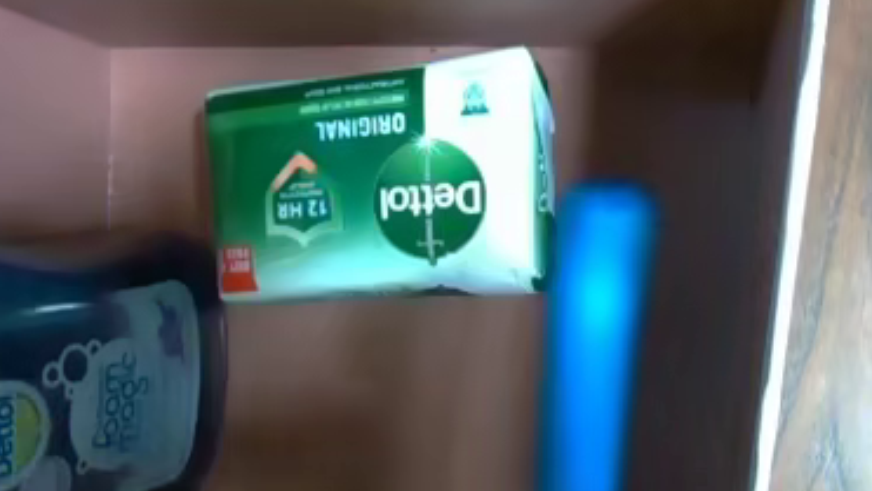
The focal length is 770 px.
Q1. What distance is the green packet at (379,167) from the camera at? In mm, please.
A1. 183 millimetres

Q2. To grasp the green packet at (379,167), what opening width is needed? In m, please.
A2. 0.053 metres

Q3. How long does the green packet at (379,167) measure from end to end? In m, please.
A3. 0.087 metres

